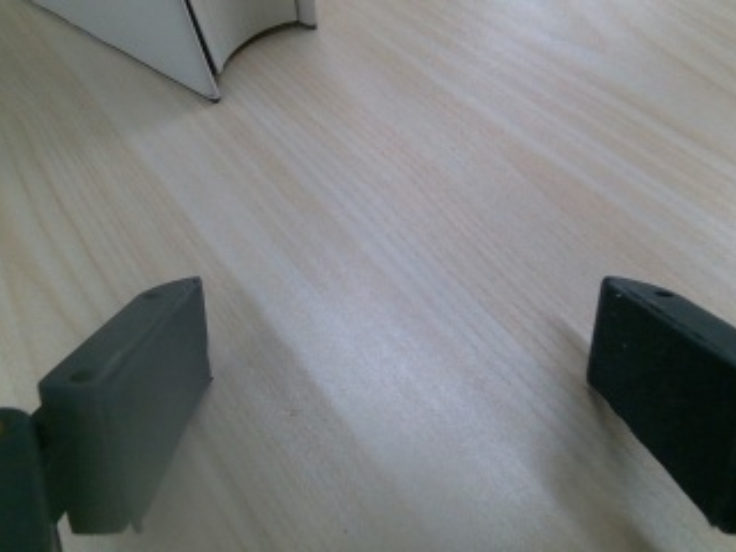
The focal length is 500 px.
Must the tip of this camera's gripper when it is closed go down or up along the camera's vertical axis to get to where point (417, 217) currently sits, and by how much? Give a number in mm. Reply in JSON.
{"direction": "up", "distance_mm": 21}

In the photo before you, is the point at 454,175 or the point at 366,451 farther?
the point at 454,175

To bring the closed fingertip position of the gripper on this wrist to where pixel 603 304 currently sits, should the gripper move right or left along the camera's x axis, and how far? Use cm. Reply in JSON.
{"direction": "right", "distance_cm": 3.4}

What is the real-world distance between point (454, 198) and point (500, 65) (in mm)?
53

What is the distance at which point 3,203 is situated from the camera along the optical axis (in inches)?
4.88

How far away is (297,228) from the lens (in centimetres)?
12.2

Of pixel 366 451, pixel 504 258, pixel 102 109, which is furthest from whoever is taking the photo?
pixel 102 109

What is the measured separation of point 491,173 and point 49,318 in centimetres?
11.1

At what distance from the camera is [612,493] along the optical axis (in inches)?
3.71

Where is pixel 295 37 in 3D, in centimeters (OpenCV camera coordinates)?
(-2.3, -7.5, 15.6)

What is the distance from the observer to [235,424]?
9.9 cm

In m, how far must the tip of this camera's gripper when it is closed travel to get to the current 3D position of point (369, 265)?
0.011

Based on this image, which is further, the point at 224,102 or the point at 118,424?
the point at 224,102

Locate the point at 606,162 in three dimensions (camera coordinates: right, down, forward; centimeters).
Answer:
(6.3, -3.0, 13.3)

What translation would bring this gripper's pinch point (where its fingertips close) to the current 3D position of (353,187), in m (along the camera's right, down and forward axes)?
(-0.010, -0.029, 0.015)

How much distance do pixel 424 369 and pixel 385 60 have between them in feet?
0.316

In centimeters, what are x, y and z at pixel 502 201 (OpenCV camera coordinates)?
(3.4, -1.9, 12.6)

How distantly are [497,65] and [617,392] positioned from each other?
0.347 feet

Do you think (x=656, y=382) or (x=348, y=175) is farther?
(x=348, y=175)

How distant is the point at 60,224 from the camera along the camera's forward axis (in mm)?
121

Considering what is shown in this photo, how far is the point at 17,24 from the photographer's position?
15.8cm

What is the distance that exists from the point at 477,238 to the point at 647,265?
40 mm

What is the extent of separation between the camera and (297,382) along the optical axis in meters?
0.103

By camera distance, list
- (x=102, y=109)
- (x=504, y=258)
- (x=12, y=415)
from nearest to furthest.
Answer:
(x=12, y=415) → (x=504, y=258) → (x=102, y=109)

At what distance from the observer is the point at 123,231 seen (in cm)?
12.0

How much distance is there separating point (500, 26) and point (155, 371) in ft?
0.486

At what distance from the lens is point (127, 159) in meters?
0.131
